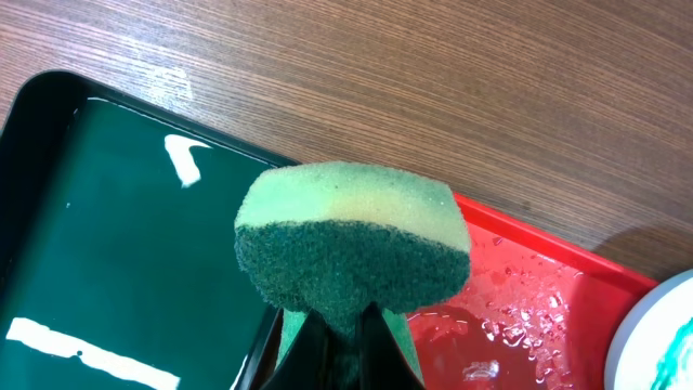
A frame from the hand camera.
Give me the depth of the dark green tray at (108, 238). Answer in centimeters. Answer in a sentence.
=> Looking through the camera, the dark green tray at (108, 238) is about 24.4 centimeters away.
Range to pixel (246, 178), in centimeters? Answer in a sentence.
=> From the viewpoint of this photo, pixel (246, 178) is 25.1 centimeters away.
Pixel (47, 152) or pixel (537, 132): which one is nearer the camera? Answer in a sentence.
=> Between pixel (47, 152) and pixel (537, 132), the one that comes first in depth is pixel (47, 152).
Give an estimate of the distance between pixel (108, 254) and the dark green tray at (108, 238). Answer in centimeters. Answer in a sentence.
=> The straight-line distance between pixel (108, 254) and the dark green tray at (108, 238) is 1.1 centimeters.
I want the depth gap: how far behind pixel (92, 107) is pixel (495, 265), in centimeters? Answer in a sentence.
=> Along the optical axis, pixel (495, 265) is offset behind pixel (92, 107) by 3.7 centimeters.
